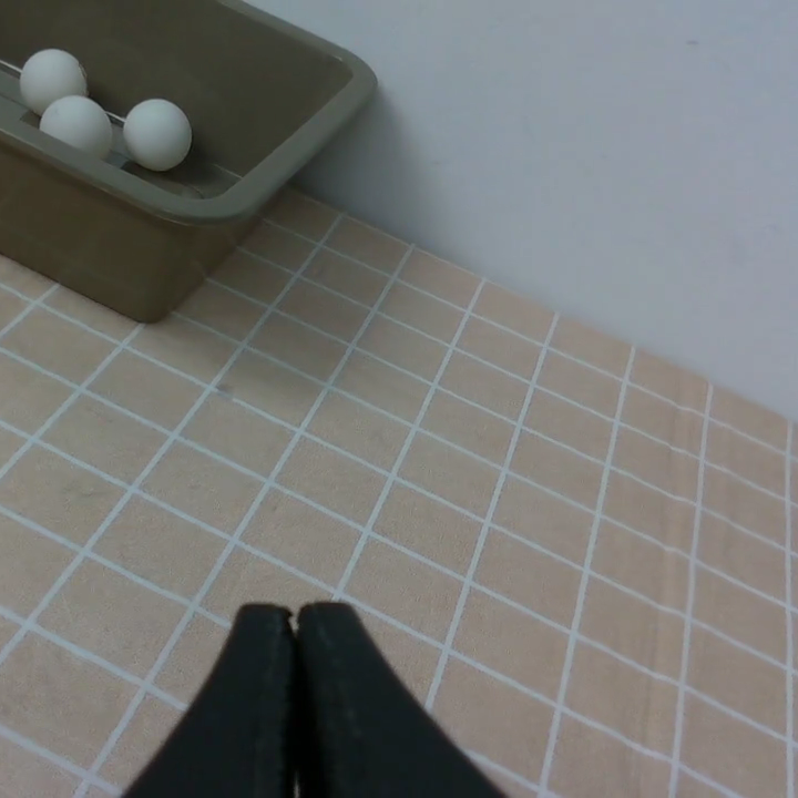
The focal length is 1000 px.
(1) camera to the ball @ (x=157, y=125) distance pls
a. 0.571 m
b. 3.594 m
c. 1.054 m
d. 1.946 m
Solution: a. 0.571 m
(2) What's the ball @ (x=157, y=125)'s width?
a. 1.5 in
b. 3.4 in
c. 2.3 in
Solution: a. 1.5 in
